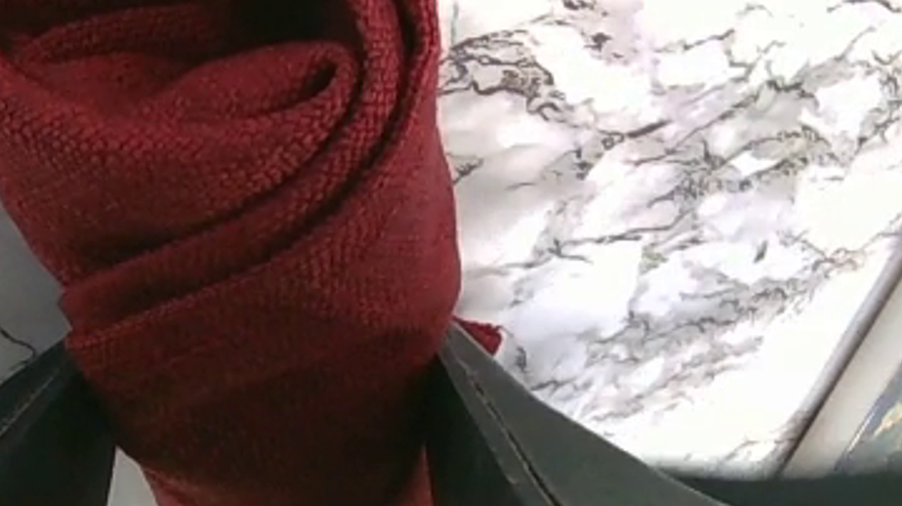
Q: from the fingertips, is the dark red napkin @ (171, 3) under 2 cm away
Return a boolean.
A: False
